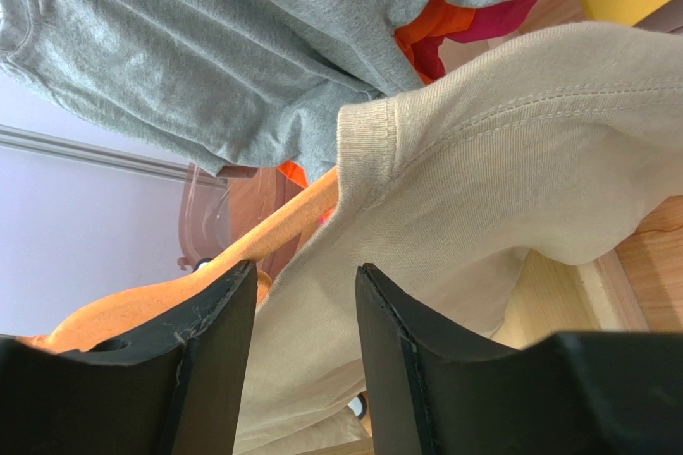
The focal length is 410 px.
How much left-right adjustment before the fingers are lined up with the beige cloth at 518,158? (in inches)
3.0 in right.

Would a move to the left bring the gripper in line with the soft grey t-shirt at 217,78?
Yes.

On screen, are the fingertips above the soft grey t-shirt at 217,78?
No.

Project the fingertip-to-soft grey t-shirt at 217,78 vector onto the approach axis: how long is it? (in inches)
11.2 in.

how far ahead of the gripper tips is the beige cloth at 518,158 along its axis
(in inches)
1.1 in.

